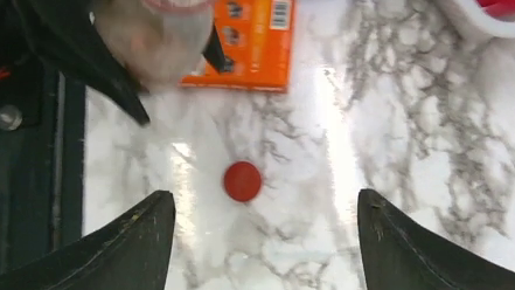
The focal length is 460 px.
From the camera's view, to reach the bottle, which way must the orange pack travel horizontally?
Left.
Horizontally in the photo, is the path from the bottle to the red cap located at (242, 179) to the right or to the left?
Right.
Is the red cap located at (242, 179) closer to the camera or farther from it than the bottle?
Farther.
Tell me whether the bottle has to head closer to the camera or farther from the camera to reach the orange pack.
Farther.
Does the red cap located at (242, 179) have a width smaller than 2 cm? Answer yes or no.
No.
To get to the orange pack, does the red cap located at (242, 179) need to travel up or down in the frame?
Up.
